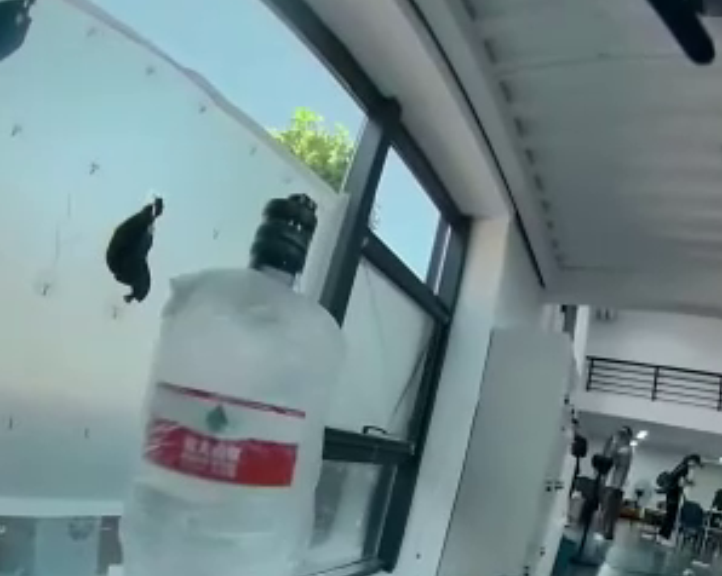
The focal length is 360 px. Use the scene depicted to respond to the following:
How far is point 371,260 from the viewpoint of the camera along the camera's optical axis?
158.9 cm

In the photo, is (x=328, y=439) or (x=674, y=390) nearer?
(x=328, y=439)

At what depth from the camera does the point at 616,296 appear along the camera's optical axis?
2682 mm

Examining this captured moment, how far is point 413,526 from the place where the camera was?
159.8 cm

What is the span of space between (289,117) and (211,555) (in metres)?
1.35

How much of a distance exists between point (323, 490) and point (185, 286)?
4.134 feet

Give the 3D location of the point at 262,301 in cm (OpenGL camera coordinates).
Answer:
(-11.7, -1.3, -44.2)

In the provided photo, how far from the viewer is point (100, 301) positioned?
809 mm

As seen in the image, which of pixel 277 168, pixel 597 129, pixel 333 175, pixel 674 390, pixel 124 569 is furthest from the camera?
pixel 674 390

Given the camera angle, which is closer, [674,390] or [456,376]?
[456,376]

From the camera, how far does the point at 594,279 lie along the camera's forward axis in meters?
2.85

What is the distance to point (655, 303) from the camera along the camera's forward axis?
2.48 metres

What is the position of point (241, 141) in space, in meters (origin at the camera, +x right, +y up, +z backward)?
(-0.368, 0.470, -1.169)

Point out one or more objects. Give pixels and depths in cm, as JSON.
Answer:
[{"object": "bottle", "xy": [231, 429], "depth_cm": 37.7}]

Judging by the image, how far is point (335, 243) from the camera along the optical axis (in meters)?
1.48

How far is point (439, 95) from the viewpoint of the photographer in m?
1.61

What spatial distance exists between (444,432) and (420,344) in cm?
48.6

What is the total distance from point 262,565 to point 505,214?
225.4cm
